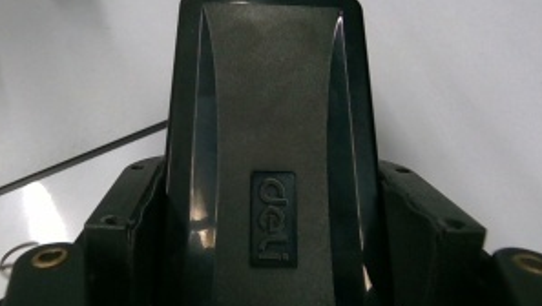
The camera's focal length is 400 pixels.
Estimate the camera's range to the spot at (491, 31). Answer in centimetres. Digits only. 18.6
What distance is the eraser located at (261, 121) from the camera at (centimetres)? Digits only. 8.2
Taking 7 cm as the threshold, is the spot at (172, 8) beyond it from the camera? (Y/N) Y.
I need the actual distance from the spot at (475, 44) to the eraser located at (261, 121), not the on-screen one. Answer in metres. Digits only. 0.141
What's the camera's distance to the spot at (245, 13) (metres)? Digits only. 0.091
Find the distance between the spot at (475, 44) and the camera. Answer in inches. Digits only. 7.2
